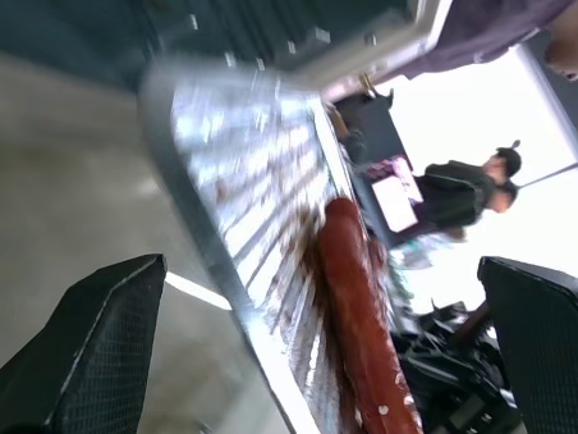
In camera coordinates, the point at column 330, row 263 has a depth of 183 mm.
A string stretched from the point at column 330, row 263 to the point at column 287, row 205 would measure 27 mm.
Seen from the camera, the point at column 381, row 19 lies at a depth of 338 mm.
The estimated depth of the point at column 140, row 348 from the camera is 86 mm.
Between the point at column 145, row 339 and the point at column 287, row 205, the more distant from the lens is the point at column 287, row 205.
